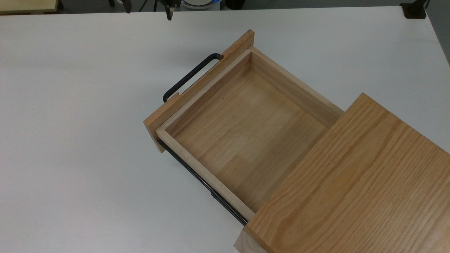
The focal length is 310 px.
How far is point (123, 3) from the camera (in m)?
0.671
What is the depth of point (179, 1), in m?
0.638
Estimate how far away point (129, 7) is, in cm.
68.2
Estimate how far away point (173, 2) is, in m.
0.630
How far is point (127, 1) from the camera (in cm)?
66.8
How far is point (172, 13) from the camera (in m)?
0.668
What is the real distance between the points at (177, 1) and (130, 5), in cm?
12.8
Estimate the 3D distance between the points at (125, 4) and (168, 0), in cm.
9.8
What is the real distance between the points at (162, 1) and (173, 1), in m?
0.022
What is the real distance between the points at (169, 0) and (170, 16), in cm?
4.1
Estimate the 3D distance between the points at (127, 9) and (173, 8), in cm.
10.2
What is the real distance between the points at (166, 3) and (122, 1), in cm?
10.4
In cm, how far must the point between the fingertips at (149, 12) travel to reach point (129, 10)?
4.3
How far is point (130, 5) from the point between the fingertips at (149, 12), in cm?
4.4
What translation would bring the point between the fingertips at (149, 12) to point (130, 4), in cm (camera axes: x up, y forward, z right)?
1.6, -0.4, -4.1
